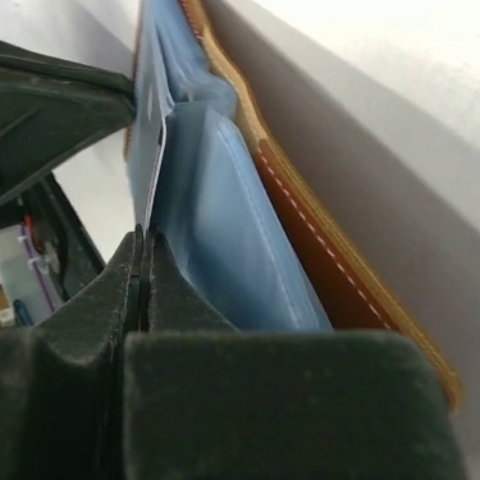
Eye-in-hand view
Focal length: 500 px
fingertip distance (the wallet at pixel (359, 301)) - 7.2 centimeters
